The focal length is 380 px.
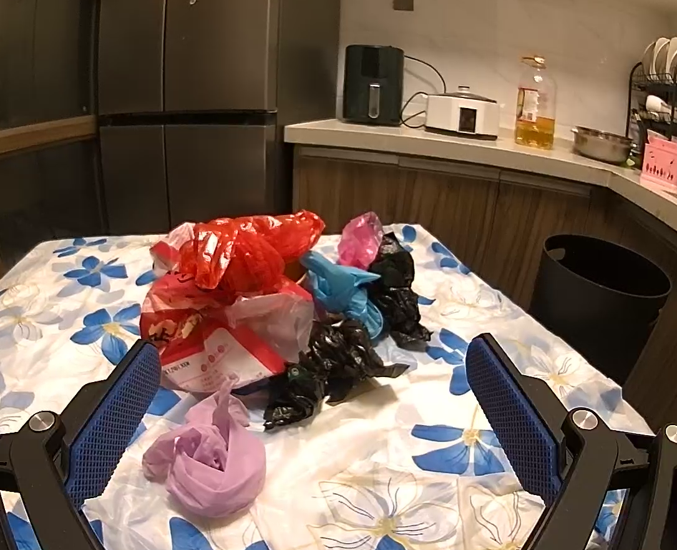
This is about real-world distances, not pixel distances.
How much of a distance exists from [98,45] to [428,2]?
131.4cm

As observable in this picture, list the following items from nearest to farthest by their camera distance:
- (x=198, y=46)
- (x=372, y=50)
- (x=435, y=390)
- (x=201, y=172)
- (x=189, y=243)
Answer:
1. (x=189, y=243)
2. (x=435, y=390)
3. (x=198, y=46)
4. (x=201, y=172)
5. (x=372, y=50)

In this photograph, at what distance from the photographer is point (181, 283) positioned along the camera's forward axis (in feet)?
0.961

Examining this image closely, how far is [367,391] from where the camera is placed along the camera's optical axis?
0.338m

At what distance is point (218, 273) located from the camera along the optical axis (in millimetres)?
244

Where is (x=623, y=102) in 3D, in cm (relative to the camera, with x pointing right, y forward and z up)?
(126.2, 117.8, 70.0)

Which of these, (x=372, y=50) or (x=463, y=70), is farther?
(x=463, y=70)

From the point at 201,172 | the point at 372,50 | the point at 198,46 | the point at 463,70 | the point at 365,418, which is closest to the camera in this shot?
the point at 365,418

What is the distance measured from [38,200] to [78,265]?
0.876m

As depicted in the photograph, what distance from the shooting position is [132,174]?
3.740 ft

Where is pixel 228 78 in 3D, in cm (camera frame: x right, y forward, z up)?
(-30.1, 91.9, 53.8)

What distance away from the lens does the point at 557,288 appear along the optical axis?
45.1 cm

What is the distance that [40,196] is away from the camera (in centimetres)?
101.6

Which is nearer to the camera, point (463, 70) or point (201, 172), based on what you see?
point (201, 172)

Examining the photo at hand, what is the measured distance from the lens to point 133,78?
989 mm

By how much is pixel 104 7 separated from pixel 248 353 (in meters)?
1.381

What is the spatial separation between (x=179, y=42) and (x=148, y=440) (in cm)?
109.0

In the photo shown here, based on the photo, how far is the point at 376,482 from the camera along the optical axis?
0.847 ft

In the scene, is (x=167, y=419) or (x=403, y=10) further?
(x=403, y=10)

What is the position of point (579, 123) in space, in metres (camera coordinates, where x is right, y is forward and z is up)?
(1.039, 1.285, 0.605)

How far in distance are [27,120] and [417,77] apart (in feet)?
4.962

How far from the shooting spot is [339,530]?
0.716ft
